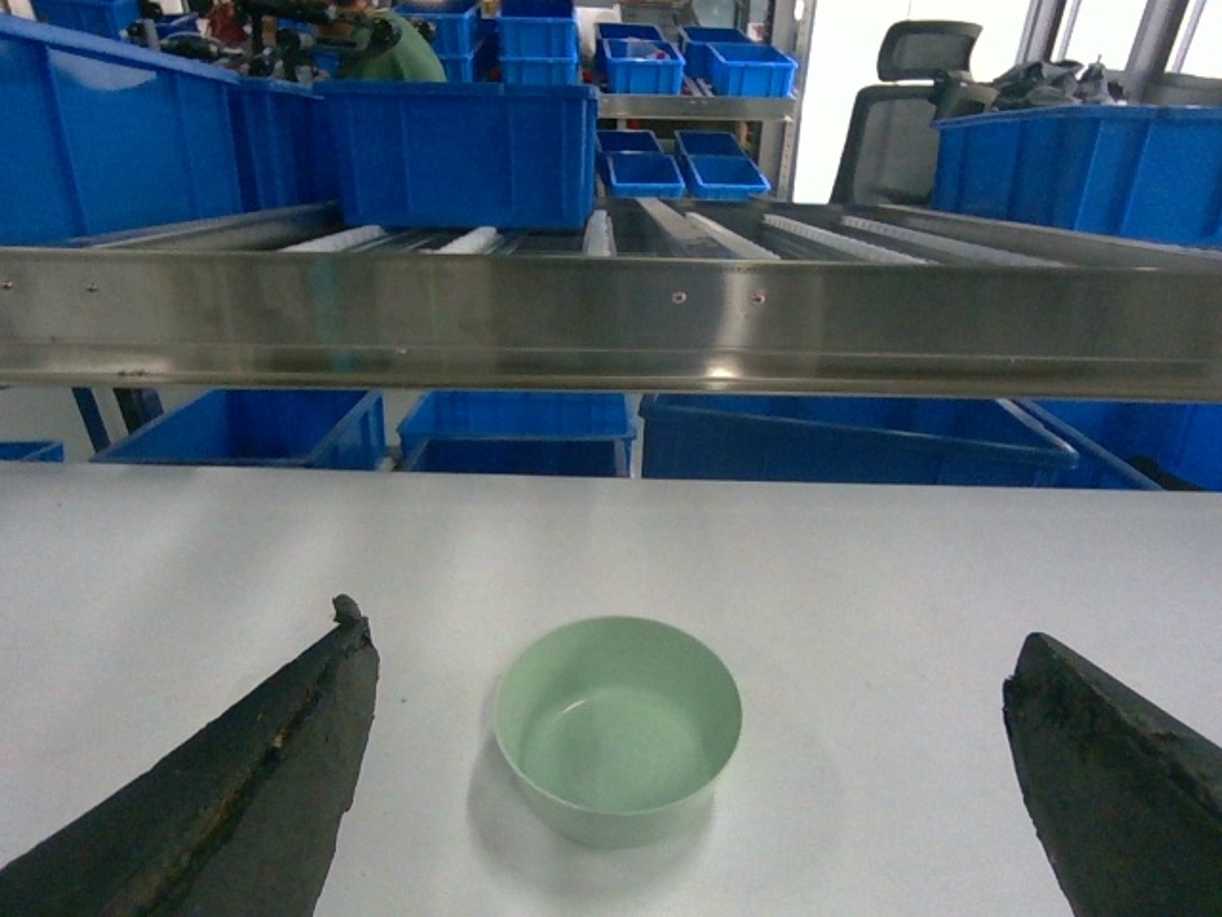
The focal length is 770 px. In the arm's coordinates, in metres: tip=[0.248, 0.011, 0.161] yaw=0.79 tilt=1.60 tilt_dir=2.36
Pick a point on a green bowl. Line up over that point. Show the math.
Green bowl: pixel (619, 723)
Going straight down, the gripper lands: below the picture
Offset right in the picture ≈ -0.015 m
Offset up in the picture ≈ 0.218 m
Picture right, in the arm's axes = (cos(yaw), sin(yaw)) = (cos(0.79), sin(0.79)) = (0.704, 0.710)
Picture up, in the arm's axes = (-sin(yaw), cos(yaw)) = (-0.710, 0.704)
Move = offset right × picture right + offset up × picture up = -0.015 × (0.704, 0.710) + 0.218 × (-0.710, 0.704) = (-0.165, 0.143) m
New position = tip + move = (0.248, 0.011) + (-0.165, 0.143) = (0.083, 0.154) m
Length of the move = √((-0.165)² + 0.143²) = 0.218 m
Lined up to begin with (within 0.02 m)? 0.218 ≥ 0.02, so no
